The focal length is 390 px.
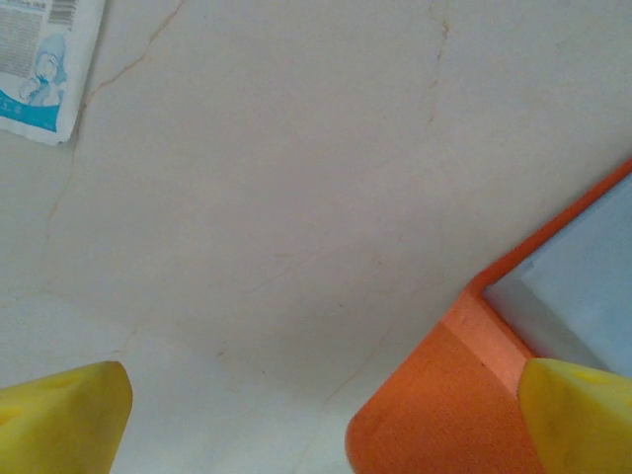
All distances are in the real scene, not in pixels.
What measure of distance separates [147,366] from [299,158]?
108mm

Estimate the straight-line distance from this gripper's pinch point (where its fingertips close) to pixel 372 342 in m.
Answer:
0.046

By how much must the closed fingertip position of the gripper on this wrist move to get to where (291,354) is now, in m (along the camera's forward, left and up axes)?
(0.051, 0.011, -0.009)

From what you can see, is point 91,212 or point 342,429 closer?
point 342,429

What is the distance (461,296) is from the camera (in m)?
0.128

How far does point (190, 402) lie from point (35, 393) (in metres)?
0.090

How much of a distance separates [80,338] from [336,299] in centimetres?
12.2

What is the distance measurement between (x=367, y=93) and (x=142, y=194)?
103mm

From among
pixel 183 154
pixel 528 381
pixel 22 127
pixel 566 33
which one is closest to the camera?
pixel 528 381

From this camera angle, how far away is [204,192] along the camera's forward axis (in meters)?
0.158

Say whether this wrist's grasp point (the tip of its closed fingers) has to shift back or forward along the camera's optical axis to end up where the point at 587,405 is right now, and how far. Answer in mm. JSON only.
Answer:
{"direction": "back", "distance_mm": 23}

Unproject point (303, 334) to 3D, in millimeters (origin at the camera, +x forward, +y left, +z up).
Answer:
(144, 5, -36)

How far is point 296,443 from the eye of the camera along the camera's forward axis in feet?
0.470

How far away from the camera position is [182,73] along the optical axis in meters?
0.162

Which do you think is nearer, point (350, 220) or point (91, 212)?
point (350, 220)

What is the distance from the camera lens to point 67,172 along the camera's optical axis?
0.179 metres

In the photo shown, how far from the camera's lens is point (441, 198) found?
13.1cm

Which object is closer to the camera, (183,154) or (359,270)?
(359,270)

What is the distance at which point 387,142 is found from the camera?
13.7 cm

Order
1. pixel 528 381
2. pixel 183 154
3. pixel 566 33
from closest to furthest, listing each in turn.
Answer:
1. pixel 528 381
2. pixel 566 33
3. pixel 183 154

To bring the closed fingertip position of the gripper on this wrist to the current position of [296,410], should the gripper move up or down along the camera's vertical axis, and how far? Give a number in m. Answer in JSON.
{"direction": "down", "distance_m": 0.030}

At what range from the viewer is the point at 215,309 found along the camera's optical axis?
0.508 ft

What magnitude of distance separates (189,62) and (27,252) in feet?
0.395

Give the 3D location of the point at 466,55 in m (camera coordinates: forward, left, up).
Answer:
(0.130, -0.050, 0.061)

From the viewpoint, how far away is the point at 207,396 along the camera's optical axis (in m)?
0.155

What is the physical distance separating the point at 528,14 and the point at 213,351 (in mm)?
164

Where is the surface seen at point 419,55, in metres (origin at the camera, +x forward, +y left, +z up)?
(0.134, -0.036, 0.063)
